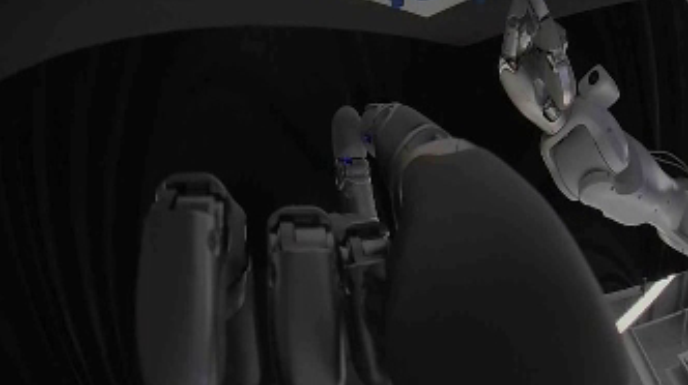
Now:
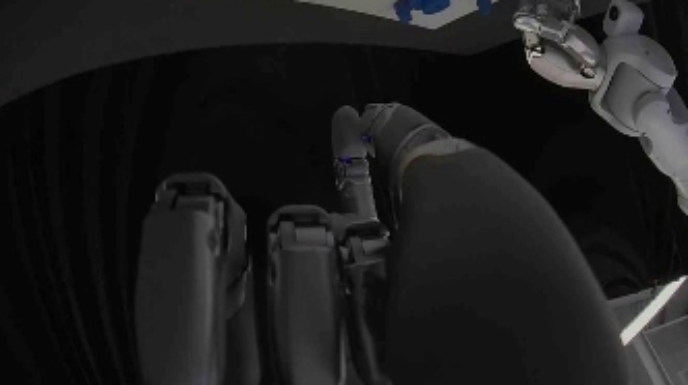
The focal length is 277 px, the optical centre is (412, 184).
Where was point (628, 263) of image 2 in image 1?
[617, 259]
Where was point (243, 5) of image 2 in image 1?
out of view
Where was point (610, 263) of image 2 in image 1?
[599, 260]
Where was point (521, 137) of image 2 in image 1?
[512, 130]
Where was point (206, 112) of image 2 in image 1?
[194, 98]
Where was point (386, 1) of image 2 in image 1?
out of view
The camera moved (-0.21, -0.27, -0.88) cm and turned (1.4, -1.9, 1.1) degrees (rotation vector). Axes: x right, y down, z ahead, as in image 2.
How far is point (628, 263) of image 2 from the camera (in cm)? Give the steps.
In image 1: (617, 259)
Lens distortion: too large to triangulate
Estimated depth ≈ 106.1 cm
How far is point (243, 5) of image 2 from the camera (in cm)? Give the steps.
In image 1: out of view, so can't triangulate
Estimated depth ≈ 20.9 cm
